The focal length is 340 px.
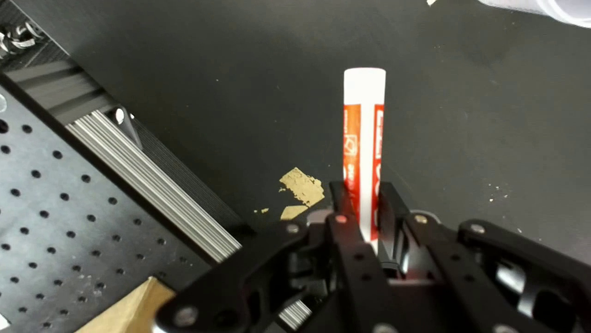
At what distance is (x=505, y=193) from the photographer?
392 mm

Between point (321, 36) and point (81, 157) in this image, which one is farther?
point (321, 36)

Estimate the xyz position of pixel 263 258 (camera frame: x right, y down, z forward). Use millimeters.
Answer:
(-10, 28, 102)

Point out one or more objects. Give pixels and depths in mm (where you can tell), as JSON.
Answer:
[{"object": "marker", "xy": [364, 134], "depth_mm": 148}, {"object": "perforated metal board", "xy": [94, 234], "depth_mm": 276}, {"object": "cup", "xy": [560, 7]}]

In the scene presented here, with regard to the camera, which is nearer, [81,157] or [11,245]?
[81,157]

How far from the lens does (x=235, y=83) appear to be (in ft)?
1.05

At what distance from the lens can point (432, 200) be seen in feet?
1.28

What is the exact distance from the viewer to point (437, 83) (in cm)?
33.2

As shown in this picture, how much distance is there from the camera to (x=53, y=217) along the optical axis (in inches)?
10.52

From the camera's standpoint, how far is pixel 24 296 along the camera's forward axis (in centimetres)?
30.1

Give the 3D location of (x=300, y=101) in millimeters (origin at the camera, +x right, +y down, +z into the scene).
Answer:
(2, -64, 332)

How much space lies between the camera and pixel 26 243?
278mm

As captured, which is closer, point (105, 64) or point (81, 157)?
point (81, 157)

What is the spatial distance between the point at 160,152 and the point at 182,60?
0.09m

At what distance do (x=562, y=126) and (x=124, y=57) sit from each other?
1.444 ft

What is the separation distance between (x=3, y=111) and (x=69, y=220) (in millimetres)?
91

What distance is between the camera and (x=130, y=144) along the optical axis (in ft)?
0.97

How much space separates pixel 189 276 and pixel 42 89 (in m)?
0.18
